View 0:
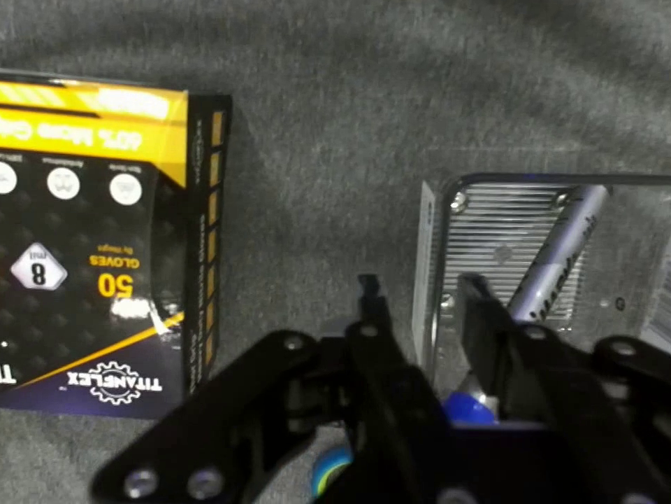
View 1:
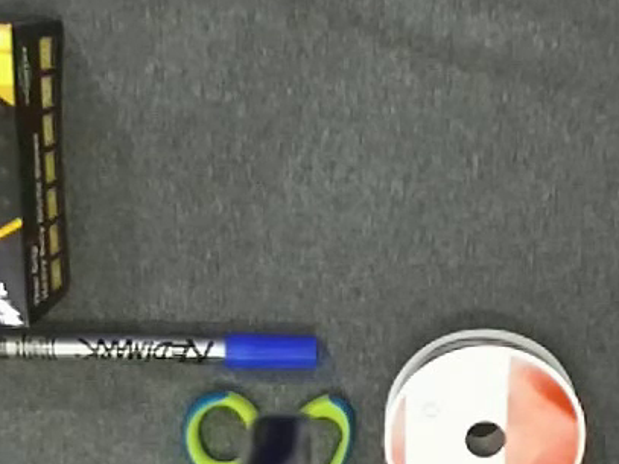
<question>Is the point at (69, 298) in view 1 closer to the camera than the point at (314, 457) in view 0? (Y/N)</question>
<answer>N.</answer>
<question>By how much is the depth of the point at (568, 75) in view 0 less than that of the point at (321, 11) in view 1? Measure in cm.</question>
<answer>29.7cm.</answer>
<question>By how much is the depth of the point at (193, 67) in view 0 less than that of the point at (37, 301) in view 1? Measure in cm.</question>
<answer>29.7cm.</answer>
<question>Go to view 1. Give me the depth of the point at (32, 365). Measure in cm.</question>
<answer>About 58.2cm.</answer>
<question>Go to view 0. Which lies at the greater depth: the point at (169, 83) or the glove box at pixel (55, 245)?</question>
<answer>The point at (169, 83).</answer>
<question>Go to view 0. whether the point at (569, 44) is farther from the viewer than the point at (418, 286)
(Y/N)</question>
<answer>N.</answer>
